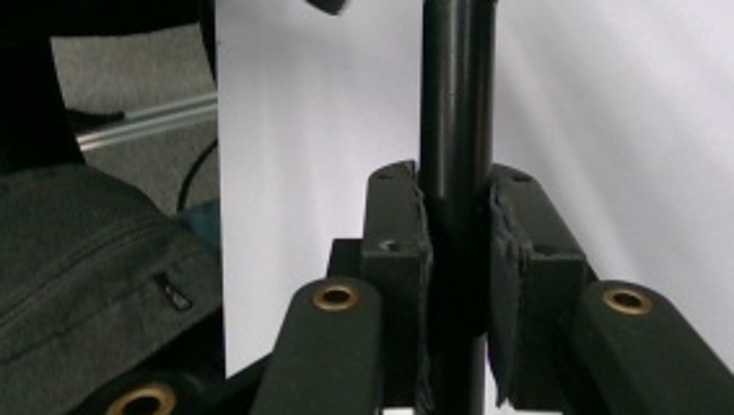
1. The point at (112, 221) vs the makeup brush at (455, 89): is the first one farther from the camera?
Yes
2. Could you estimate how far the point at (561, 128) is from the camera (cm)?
The point at (561, 128) lies at roughly 23.0 centimeters from the camera.
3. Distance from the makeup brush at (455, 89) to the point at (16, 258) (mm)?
Measured in 3D, the distance from the point at (16, 258) to the makeup brush at (455, 89) is 282 millimeters.
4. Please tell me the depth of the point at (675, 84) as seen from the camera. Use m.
The point at (675, 84) has a depth from the camera of 0.232 meters.
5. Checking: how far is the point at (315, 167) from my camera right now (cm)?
In this image, the depth of the point at (315, 167) is roughly 24.4 centimeters.
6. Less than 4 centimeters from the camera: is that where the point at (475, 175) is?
No
